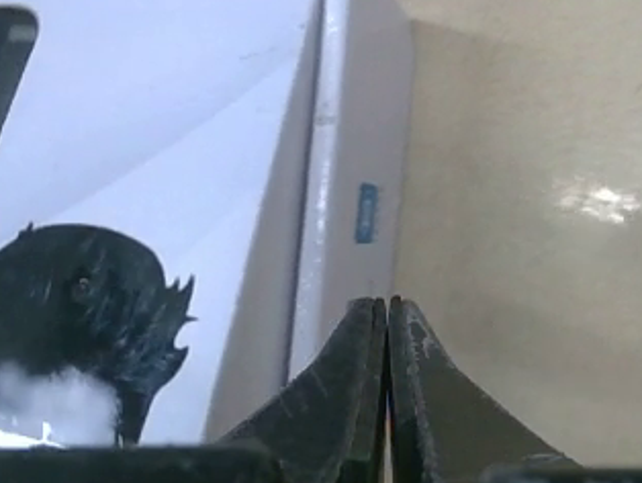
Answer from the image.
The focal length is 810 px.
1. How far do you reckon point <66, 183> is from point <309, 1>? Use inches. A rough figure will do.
3 in
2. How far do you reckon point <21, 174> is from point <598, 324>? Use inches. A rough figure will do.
6 in
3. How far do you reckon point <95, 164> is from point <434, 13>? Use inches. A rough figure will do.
4 in
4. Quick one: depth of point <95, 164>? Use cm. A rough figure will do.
19 cm
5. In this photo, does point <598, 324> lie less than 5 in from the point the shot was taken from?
nope
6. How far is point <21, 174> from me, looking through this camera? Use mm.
192 mm
